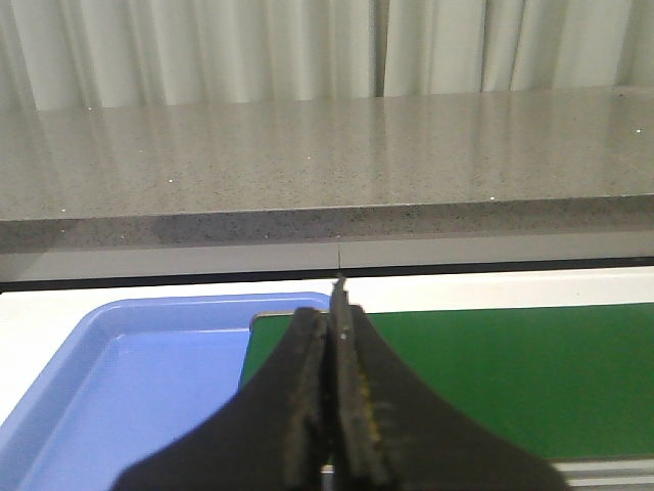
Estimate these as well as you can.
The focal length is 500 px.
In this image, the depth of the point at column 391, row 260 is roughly 613 mm.
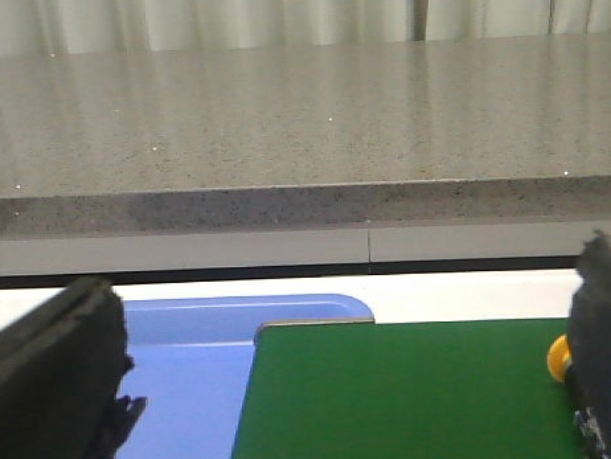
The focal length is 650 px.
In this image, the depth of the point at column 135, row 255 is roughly 632 mm.
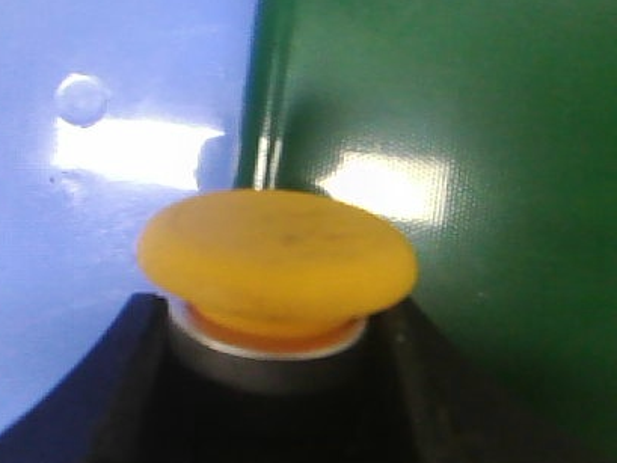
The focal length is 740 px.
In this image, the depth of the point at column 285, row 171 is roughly 164 mm.
